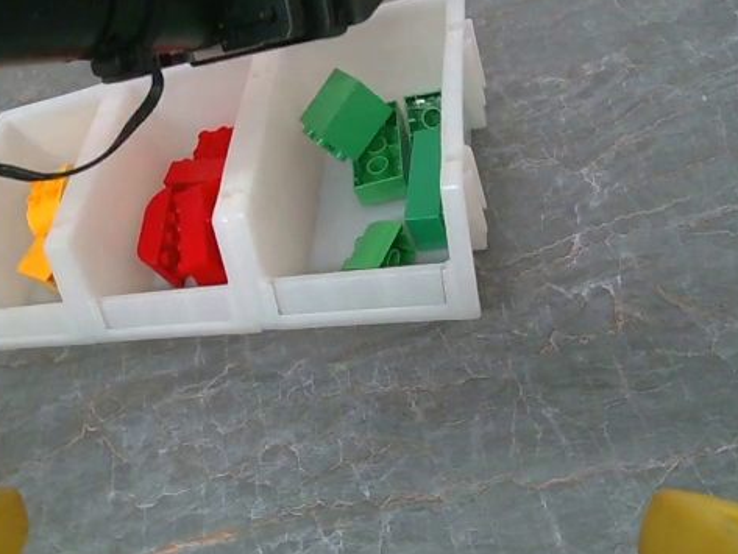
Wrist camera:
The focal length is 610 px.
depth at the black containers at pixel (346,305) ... Not in view.
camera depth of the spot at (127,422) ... 36.9 cm.
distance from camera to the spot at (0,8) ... 15.6 cm.
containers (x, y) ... (219,303)
